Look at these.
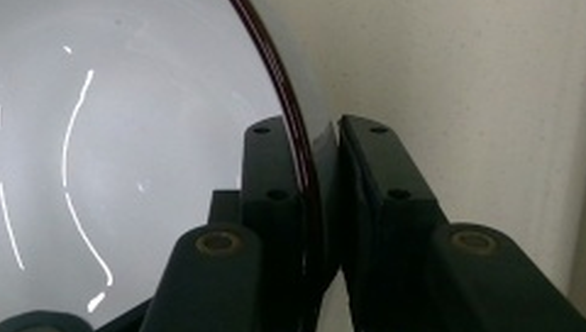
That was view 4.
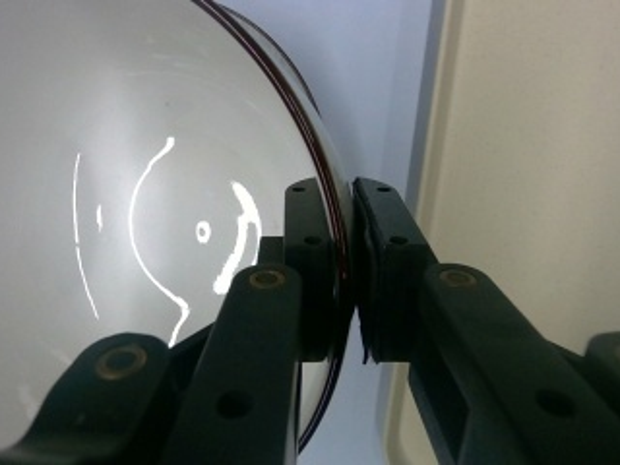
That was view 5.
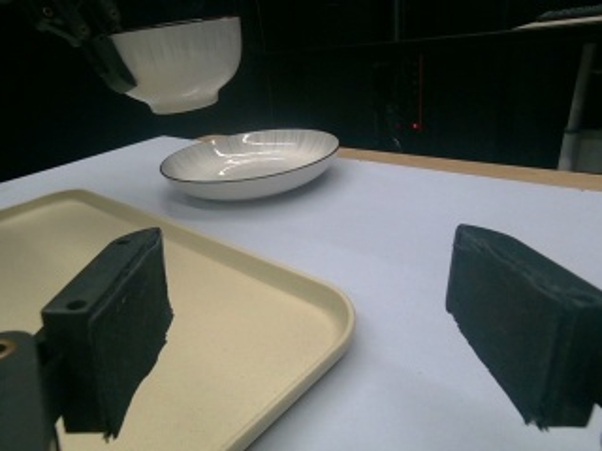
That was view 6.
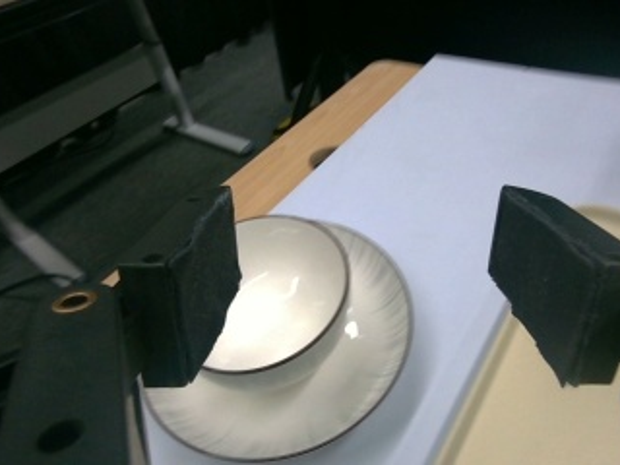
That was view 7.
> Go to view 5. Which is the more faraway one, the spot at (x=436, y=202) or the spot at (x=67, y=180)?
spot at (x=436, y=202)
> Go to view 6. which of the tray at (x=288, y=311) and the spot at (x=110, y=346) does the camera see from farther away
tray at (x=288, y=311)
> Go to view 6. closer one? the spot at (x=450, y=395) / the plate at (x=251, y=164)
spot at (x=450, y=395)
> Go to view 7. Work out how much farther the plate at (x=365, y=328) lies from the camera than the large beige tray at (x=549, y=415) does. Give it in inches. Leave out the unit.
2.2
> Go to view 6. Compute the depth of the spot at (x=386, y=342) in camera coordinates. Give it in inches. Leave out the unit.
7.6
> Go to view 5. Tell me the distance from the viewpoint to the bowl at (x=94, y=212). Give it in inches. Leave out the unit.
6.6
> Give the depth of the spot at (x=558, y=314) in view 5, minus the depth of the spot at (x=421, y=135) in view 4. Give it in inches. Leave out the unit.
2.2
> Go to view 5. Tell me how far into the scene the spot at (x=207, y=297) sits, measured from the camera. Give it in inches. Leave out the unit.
6.8
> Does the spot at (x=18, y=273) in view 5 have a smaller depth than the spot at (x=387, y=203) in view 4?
No.
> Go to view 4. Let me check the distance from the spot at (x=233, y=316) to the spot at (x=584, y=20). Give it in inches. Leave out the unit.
4.8
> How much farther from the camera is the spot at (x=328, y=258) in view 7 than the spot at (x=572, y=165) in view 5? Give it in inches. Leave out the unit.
3.4
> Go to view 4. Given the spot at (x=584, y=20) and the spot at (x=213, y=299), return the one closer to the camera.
spot at (x=213, y=299)
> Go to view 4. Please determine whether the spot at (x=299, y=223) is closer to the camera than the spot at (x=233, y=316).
No.
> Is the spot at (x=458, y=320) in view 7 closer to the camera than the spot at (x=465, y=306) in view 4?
No.
